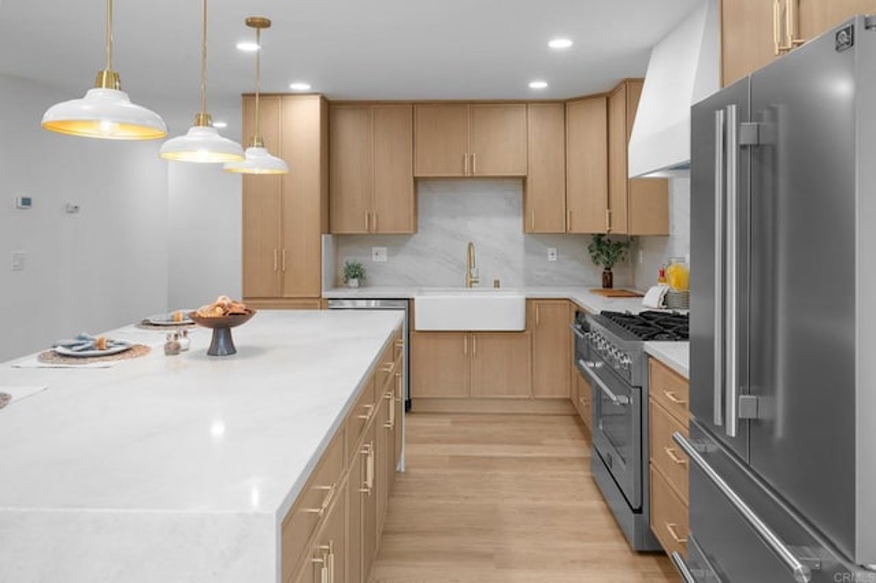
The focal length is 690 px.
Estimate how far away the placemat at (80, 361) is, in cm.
231.3
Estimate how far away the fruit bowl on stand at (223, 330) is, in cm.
234.2
